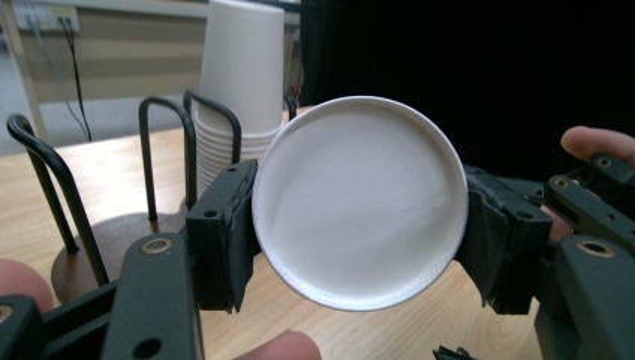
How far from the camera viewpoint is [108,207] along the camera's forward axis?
1.044 ft

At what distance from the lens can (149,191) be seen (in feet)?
0.931

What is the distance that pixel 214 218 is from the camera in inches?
2.89

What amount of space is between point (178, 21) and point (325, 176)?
1608 millimetres

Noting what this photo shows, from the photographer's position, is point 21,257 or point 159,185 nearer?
point 21,257

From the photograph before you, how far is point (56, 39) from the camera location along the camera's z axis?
1139mm

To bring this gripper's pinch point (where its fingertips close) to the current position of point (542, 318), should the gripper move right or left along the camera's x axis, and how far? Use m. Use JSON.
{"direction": "right", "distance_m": 0.039}

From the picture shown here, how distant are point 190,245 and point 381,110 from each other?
62 millimetres

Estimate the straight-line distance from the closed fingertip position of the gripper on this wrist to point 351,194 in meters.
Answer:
0.019

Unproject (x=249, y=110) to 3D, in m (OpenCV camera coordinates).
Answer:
(-0.052, -0.053, 0.246)

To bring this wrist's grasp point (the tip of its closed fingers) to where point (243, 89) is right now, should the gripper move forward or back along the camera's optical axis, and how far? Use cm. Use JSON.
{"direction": "forward", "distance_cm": 12.5}

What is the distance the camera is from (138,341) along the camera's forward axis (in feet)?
0.159

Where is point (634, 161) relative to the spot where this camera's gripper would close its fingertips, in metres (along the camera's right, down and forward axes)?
(0.146, -0.017, 0.045)

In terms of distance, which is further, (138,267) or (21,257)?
(21,257)

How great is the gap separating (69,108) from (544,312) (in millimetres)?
1601

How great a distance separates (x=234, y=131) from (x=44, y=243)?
0.626 feet

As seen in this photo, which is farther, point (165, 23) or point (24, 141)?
point (165, 23)

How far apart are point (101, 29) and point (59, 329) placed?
152.3 cm

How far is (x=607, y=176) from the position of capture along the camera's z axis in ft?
0.505

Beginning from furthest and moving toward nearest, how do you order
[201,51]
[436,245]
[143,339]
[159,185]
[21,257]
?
[201,51] > [159,185] > [21,257] > [436,245] > [143,339]

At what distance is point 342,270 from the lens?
0.092m

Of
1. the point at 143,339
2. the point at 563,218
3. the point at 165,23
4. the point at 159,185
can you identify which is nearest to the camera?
the point at 143,339

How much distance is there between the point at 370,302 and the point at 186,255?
4.9cm

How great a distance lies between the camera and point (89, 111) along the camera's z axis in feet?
4.738

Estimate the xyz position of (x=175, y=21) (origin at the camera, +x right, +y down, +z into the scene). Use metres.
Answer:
(-0.615, -0.688, 1.404)

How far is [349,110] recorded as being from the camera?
93mm

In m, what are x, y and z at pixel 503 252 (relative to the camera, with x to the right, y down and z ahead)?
(0.044, 0.017, 0.076)
